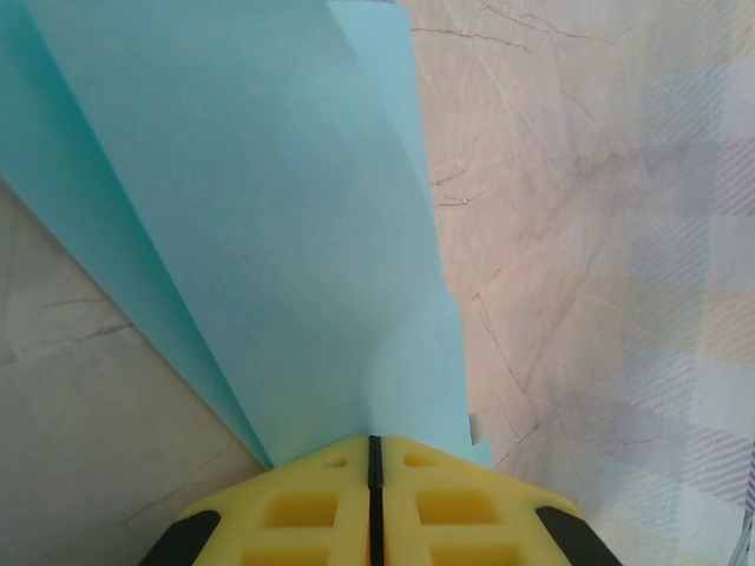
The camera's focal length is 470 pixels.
> Give the straight-line distance between the paper located at (308, 229) and the tool tip. Give it in centimetres. Tell me briefly.
Approximately 4.8 cm.
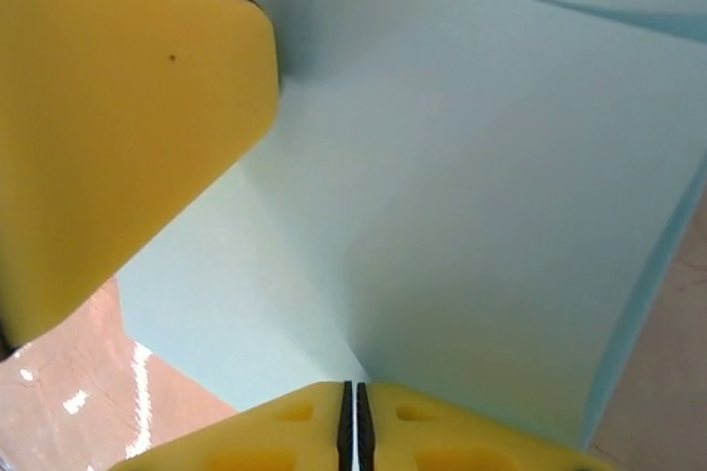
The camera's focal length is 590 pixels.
> Give the straight-line distance between the light blue paper located at (445, 221) and the tool tip. Give it in centimetres. Tell me briefly.
Approximately 3.7 cm.
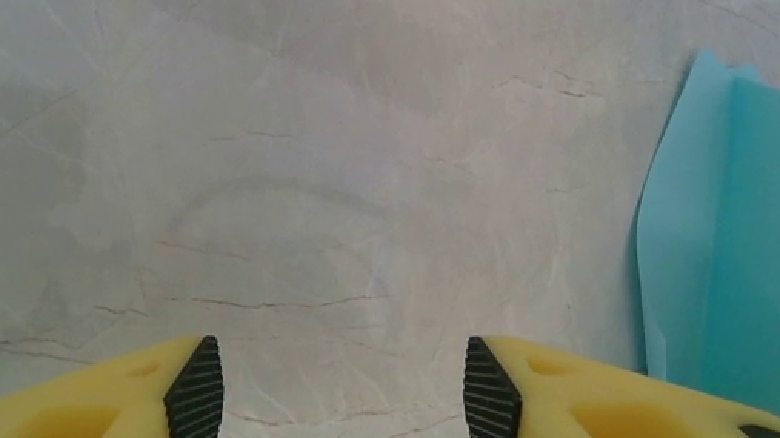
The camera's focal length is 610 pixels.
> Give the straight-line distance between the light blue sheet located at (737, 222) and the tool tip. Give it in centimetres. Tell me briefly.
Approximately 16.8 cm.
